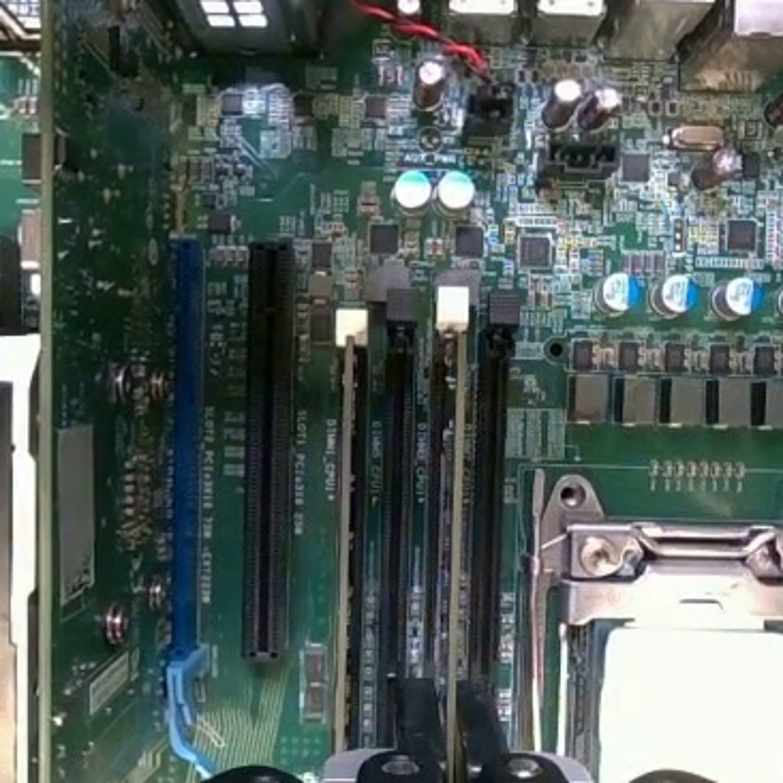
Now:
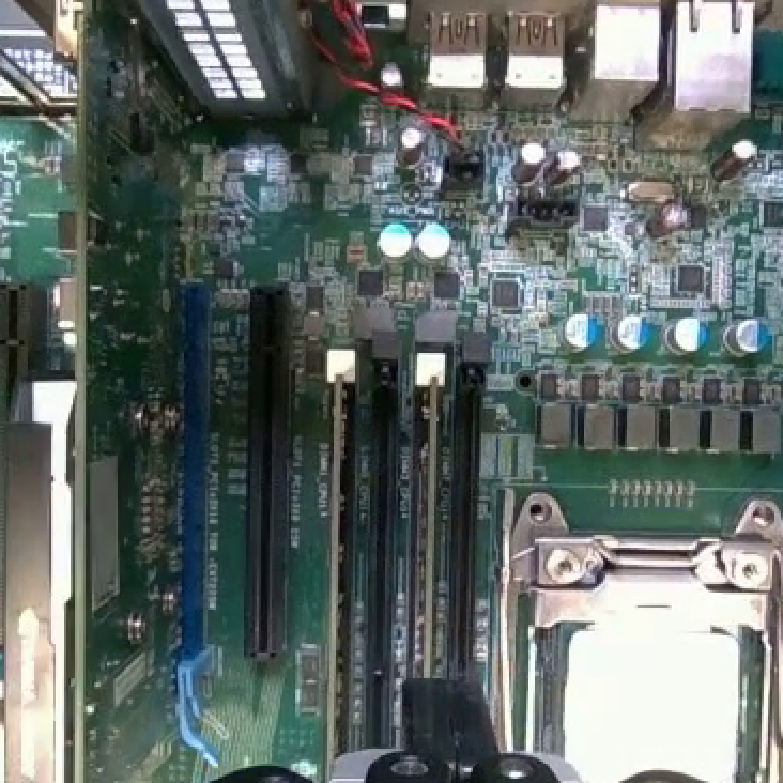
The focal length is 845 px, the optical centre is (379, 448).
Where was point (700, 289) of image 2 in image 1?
[752, 247]
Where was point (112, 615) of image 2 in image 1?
[87, 609]
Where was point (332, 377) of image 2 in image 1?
[342, 340]
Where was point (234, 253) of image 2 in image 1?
[231, 206]
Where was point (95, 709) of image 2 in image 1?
[64, 720]
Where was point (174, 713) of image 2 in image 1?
[162, 720]
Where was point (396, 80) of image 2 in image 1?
[414, 8]
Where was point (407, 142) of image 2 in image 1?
[426, 78]
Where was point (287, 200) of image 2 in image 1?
[291, 145]
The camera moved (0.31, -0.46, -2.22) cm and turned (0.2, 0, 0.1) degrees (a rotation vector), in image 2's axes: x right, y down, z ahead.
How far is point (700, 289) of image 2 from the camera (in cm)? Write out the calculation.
Same point in image 1: (752, 247)
Lens distortion: small
With the camera's turn undone = (752, 247) rotated by (-0.2, 0, -0.1) degrees = (751, 249)
Parallax in x = 751 - 700 = 51 px
Pixels from centre = 751 - 379 = 372 px
Depth = (focal length * move right - pixels from centre * move ahead) / parallax = (845 * 0.31 - 372 * (-2.22)) / 51 = (261.95 - (-825.84)) / 51 = 1087.79 / 51 = 21.3 cm
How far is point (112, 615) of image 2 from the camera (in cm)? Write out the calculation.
Same point in image 1: (87, 609)
Lens distortion: small
With the camera's turn undone = (87, 609) rotated by (-0.2, 0, -0.1) degrees = (87, 613)
Parallax in x = 87 - 112 = -25 px
Pixels from centre = 87 - 379 = -292 px
Depth = (focal length * move right - pixels from centre * move ahead) / parallax = (845 * 0.31 - (-292) * (-2.22)) / (-25) = (261.95 - 648.24) / (-25) = -386.29 / (-25) = 15.5 cm
